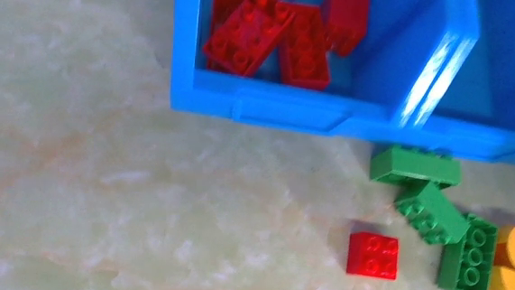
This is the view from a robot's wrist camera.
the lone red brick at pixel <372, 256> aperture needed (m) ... 0.034
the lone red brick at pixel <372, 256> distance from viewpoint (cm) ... 25.4
